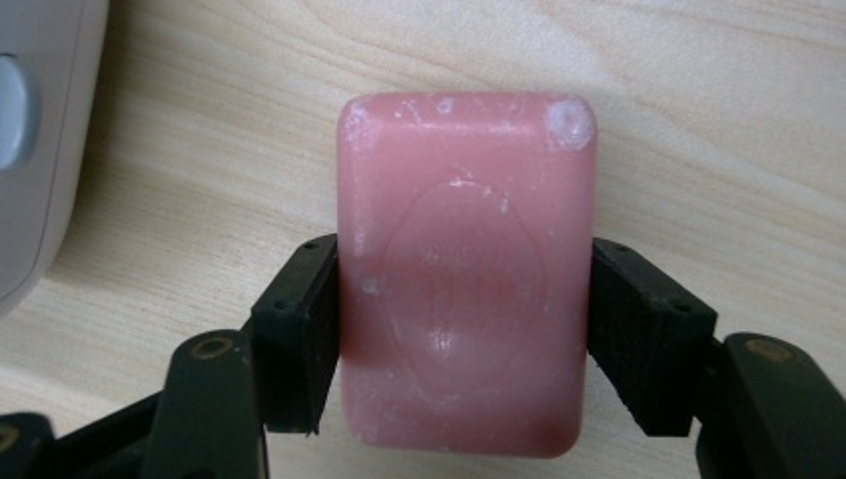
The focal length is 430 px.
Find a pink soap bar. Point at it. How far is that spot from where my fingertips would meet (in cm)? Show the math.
Where the fingertips would meet: pixel (456, 272), depth ≈ 11.2 cm
Pink soap bar: pixel (465, 164), depth ≈ 7.6 cm
Forward = object depth - fingertip depth = 7.6 - 11.2 = -3.6 cm
Right of the fingertips ≈ -0.1 cm
Down from the fingertips ≈ -2.2 cm
Distance = sqrt(forward^2 + right^2 + down^2) = sqrt((-3.6)^2 + (-0.1)^2 + (-2.2)^2) = 4.2 cm
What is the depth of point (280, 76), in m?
0.118
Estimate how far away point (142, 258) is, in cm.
13.0
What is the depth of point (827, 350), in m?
0.113
